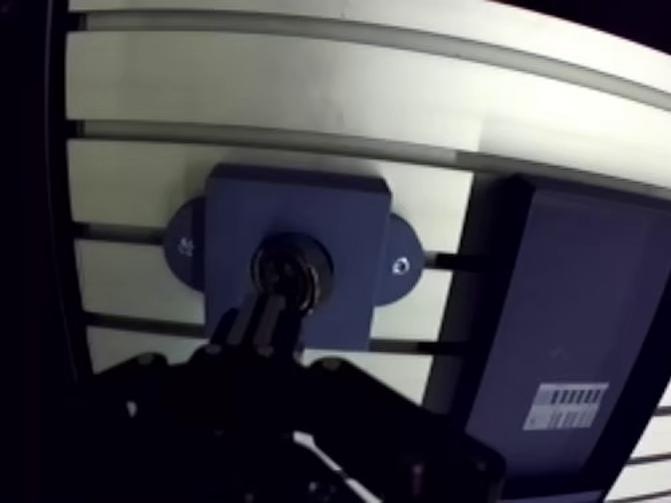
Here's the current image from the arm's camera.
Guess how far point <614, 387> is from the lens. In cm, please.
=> About 27 centimeters from the camera.
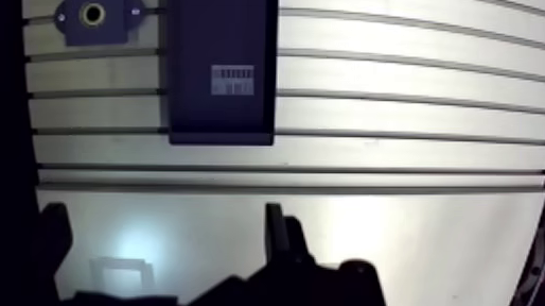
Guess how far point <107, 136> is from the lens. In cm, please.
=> About 50 centimeters from the camera.
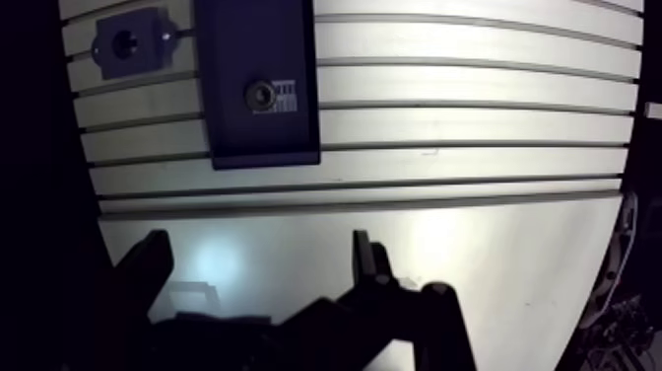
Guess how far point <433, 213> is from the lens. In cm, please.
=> About 47 centimeters from the camera.
